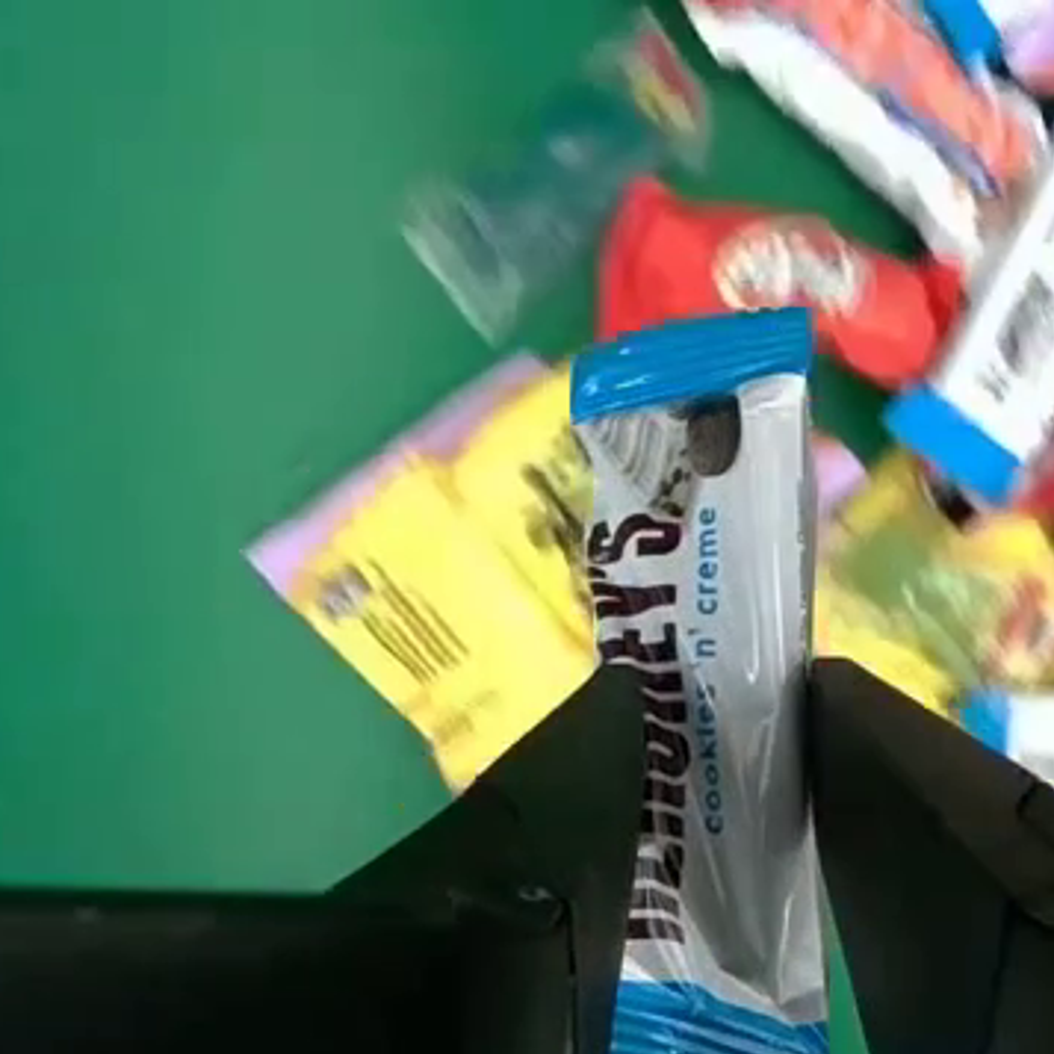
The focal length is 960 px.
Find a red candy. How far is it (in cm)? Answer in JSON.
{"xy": [695, 261], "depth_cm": 20.9}
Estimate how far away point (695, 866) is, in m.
0.104
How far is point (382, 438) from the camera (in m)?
0.221
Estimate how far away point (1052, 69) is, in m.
0.211
